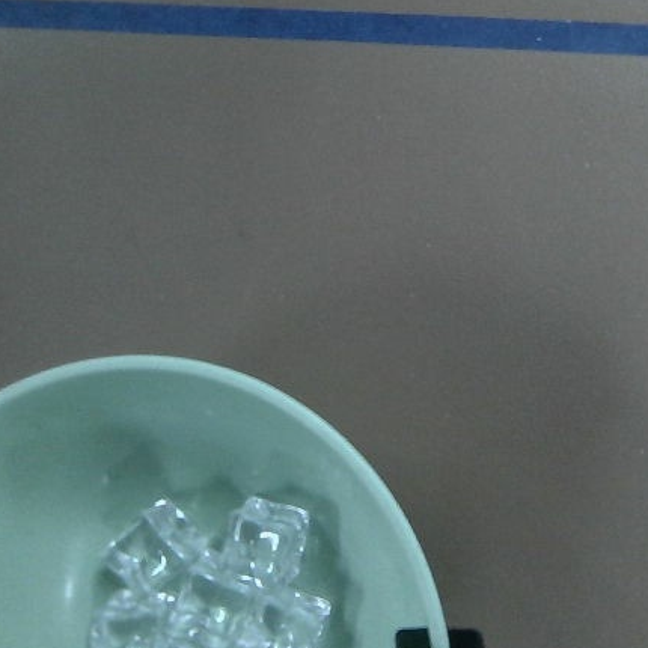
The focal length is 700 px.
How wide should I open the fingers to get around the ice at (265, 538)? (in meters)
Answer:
0.021 meters.
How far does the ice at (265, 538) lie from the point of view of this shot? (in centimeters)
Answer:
18.9 centimeters.
